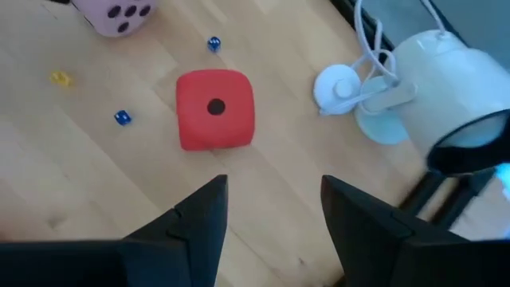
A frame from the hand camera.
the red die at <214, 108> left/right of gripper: left
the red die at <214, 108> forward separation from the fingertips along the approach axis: 6.2 inches
